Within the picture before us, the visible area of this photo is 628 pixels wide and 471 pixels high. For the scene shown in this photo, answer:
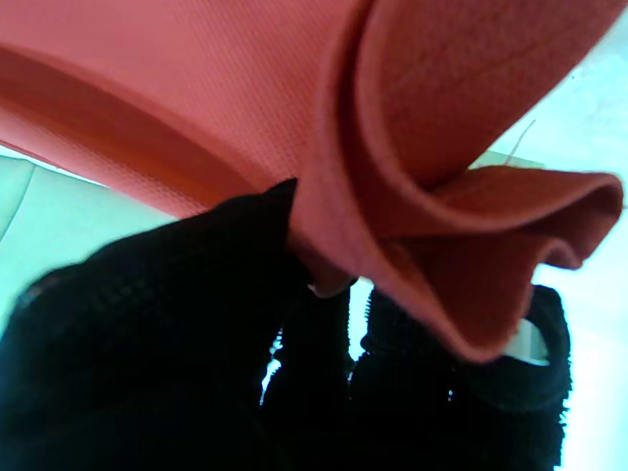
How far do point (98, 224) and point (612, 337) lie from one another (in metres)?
0.524

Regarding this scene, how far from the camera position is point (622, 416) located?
11.70 inches

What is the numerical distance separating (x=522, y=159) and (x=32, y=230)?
55.7 centimetres

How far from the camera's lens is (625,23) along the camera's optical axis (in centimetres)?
19.0

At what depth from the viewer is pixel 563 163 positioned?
0.303 meters

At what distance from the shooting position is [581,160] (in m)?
0.292

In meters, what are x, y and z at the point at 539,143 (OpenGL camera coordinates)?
(0.159, 0.065, -0.294)

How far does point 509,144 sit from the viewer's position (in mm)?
308

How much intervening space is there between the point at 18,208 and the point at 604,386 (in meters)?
0.671

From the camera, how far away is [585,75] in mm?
226

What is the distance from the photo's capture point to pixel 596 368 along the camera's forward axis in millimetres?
311

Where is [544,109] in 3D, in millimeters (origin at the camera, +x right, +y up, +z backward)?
(145, 80, -262)

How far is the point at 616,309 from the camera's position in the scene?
0.318m

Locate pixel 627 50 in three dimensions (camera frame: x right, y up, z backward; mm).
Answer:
(151, 90, -202)

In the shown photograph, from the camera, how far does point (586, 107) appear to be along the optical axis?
0.246 m
